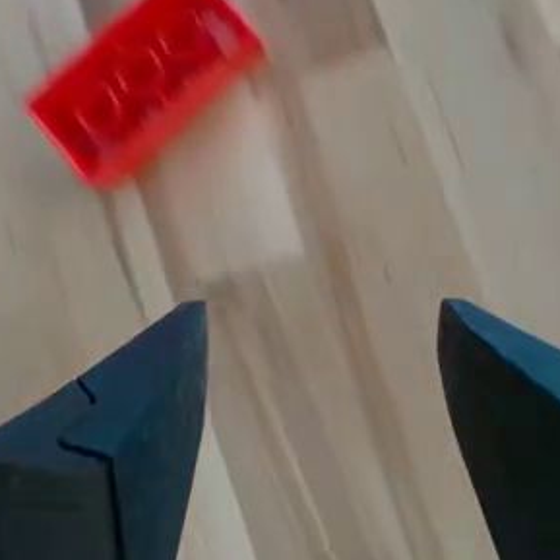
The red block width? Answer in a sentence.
The width of the red block is 3.4cm.
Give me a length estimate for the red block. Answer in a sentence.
Tip to tip, the red block measures about 6.2cm.
